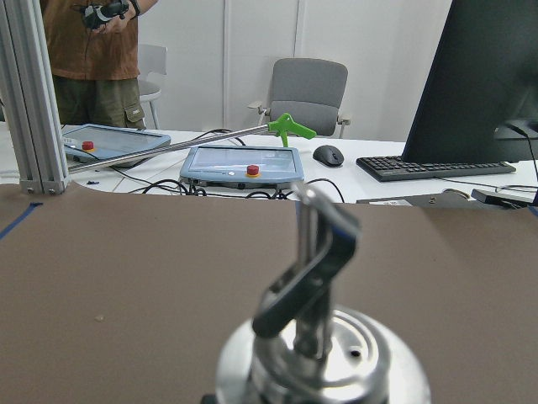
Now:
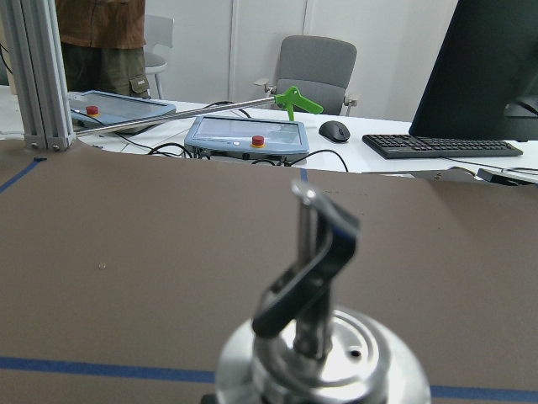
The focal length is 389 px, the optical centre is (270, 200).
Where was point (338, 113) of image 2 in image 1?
[331, 133]
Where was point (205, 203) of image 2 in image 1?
[201, 243]
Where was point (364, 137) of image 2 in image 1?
[358, 160]
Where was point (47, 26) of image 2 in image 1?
[41, 75]
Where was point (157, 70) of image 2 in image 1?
[152, 97]
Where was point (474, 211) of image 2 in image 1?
[469, 239]
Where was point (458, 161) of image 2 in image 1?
[452, 181]
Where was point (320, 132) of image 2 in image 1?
[314, 157]
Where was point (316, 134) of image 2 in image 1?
[310, 158]
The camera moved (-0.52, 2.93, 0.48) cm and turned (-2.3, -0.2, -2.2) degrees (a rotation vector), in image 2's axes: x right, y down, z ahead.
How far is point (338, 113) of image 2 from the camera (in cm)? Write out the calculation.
In image 1: (331, 133)
Lens distortion: small
With the camera's turn undone = (331, 133) rotated by (2.3, 0.2, 2.2) degrees = (336, 119)
Shift in y = 119 - 113 = 6 px, too small to triangulate
Depth by eye ≈ 227.1 cm
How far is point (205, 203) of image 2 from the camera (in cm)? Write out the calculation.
In image 1: (201, 243)
Lens distortion: small
With the camera's turn undone = (201, 243) rotated by (2.3, 0.2, 2.2) degrees = (201, 225)
Shift in y = 225 - 203 = 22 px
Pixels from centre = 225 - 200 = 25 px
Depth = (focal length · move down - pixels from centre · move ahead) / shift = (389 · 2.93 - 25 · 0.48) / 22 = (1139.77 - 12) / 22 = 1127.77 / 22 = 51.3 cm
